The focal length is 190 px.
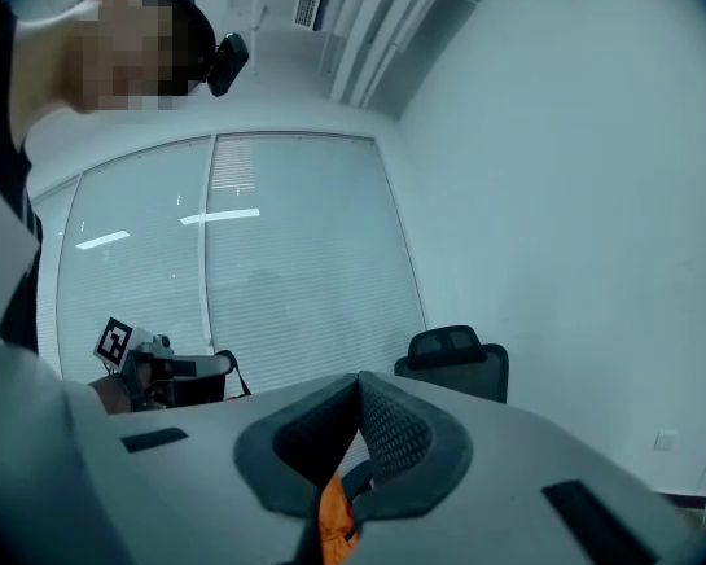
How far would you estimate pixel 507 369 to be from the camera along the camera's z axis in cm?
63.7

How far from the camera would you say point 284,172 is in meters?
0.997

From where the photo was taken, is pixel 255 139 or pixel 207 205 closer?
pixel 207 205

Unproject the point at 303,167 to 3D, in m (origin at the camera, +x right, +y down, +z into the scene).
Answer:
(-0.297, -0.673, 1.039)

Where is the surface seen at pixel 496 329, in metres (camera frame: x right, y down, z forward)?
(0.752, 0.256, 0.871)

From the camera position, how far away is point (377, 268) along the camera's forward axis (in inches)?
41.30

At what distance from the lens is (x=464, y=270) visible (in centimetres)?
103.6

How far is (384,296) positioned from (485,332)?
0.613 m

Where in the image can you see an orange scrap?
(334, 521)

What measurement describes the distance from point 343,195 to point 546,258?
3.497 ft

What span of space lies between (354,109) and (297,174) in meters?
0.860

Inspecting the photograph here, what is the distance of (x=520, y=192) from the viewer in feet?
2.124

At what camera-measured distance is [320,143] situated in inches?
43.88

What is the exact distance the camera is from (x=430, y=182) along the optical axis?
1.165 meters

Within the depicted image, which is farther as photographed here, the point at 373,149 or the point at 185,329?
the point at 373,149

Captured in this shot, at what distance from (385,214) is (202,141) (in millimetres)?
1239

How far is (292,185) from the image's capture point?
0.996m

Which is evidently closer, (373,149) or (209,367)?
(209,367)
